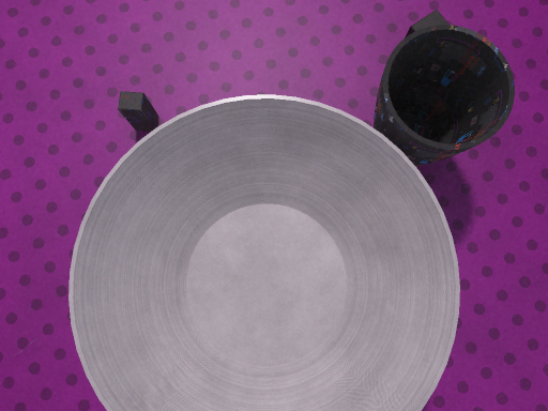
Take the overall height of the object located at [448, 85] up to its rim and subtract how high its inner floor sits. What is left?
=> 112 mm
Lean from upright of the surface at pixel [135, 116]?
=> 0°
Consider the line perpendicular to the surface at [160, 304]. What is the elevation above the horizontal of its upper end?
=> 33°
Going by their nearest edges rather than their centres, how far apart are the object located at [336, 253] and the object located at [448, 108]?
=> 7 mm
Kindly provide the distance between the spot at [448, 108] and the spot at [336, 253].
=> 146 mm
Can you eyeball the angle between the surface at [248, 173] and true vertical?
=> 33°
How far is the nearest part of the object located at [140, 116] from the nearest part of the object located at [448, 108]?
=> 176 mm
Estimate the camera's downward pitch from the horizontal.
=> 80°
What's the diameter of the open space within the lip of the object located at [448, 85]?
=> 78 mm
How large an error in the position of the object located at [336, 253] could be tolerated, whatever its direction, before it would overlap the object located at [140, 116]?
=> 56 mm
